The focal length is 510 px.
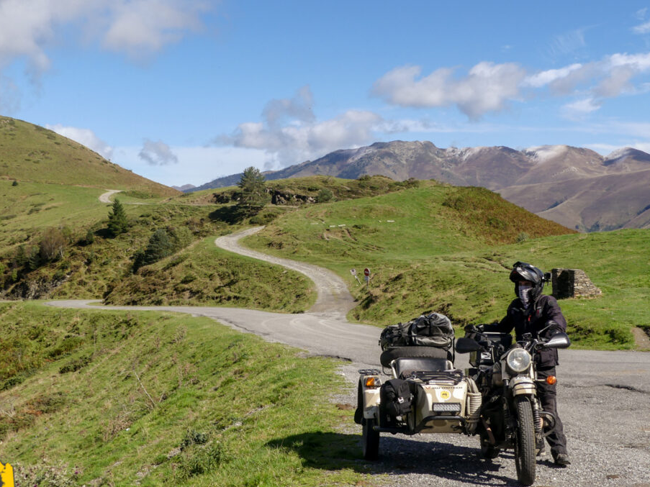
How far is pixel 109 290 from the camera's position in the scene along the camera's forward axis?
236 feet

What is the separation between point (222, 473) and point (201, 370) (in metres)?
15.0

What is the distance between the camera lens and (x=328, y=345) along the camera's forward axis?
80.3 ft

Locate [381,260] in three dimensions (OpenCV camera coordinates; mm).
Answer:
(6730, 2008, 61024)

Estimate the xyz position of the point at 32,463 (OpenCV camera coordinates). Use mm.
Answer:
(-10871, 8200, 18986)

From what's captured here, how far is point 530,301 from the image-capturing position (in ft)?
26.6

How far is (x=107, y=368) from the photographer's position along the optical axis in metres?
33.9

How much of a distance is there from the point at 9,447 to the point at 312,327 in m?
17.0

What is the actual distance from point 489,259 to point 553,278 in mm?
17330

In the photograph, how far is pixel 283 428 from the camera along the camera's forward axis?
1132 centimetres

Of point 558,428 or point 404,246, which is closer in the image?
point 558,428

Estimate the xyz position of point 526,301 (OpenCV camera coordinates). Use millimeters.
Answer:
(3217, 922, 8121)

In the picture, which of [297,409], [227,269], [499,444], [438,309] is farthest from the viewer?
[227,269]

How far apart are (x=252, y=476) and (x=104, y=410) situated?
17984 millimetres

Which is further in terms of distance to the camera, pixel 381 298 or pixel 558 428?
pixel 381 298

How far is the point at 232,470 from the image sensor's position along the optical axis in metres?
9.31

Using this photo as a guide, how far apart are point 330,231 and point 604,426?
66070 millimetres

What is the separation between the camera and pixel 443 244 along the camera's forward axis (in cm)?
6990

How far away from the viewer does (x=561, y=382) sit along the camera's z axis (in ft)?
47.7

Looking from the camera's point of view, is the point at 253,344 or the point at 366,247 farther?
the point at 366,247

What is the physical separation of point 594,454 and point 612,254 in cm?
3606

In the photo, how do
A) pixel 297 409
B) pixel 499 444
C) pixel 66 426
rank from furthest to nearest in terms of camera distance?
pixel 66 426 > pixel 297 409 > pixel 499 444

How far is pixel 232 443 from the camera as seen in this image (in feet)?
37.3
